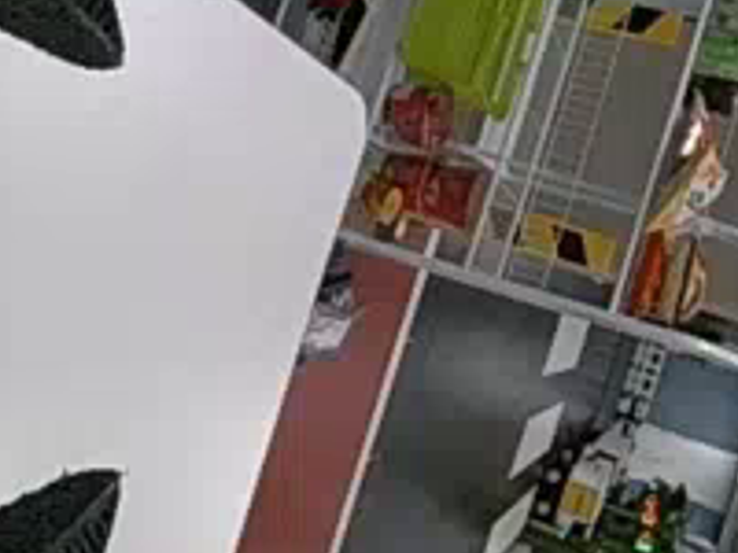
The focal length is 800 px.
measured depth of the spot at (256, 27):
42.8cm
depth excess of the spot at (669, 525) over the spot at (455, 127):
744.5cm
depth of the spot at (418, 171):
160.0cm
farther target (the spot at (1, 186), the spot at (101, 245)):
the spot at (101, 245)
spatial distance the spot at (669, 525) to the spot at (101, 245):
992.4cm
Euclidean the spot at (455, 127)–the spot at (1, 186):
141.9cm
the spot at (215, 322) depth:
48.2cm
